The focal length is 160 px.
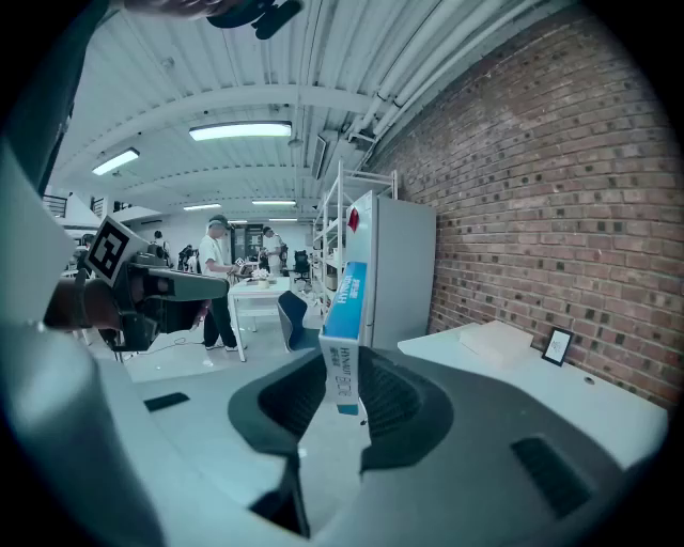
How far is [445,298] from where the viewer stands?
1.061 meters

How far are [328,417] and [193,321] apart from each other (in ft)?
4.035

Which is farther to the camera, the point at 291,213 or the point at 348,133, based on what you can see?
the point at 291,213

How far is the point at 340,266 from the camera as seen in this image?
4.725ft

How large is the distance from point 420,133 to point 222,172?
3462mm

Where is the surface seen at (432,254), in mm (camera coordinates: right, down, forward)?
(660, -122, 1068)

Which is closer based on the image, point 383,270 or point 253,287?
point 383,270

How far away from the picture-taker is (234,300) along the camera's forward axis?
1343 mm

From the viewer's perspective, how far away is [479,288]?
79.5 cm

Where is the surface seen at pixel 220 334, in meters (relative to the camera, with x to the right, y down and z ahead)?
(-1.362, 0.717, 1.509)

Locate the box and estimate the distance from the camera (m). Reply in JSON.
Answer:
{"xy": [344, 321], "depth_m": 0.096}

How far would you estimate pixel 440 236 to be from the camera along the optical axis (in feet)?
3.574

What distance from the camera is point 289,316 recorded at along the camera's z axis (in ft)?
3.864

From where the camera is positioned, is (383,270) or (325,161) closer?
(383,270)

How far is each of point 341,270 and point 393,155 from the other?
4.784 ft

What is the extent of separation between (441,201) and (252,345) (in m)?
2.414

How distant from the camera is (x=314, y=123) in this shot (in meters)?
1.656

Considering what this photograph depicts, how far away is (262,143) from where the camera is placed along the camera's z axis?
1.985 m
